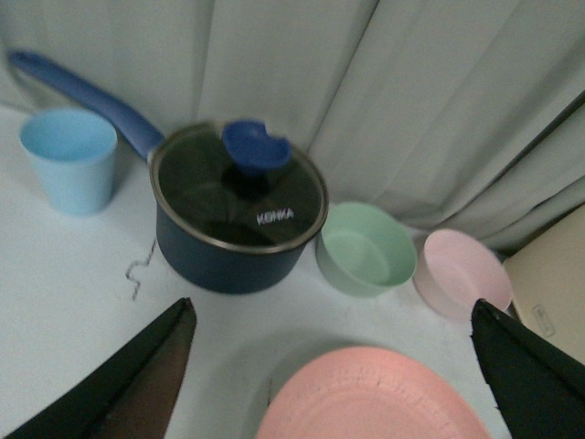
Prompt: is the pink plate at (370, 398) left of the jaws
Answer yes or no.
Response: no

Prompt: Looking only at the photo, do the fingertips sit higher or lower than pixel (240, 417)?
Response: higher

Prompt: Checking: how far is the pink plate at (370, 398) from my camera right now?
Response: about 33.3cm

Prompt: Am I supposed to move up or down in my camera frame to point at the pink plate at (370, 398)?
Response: down

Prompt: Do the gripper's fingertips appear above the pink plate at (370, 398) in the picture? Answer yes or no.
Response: yes

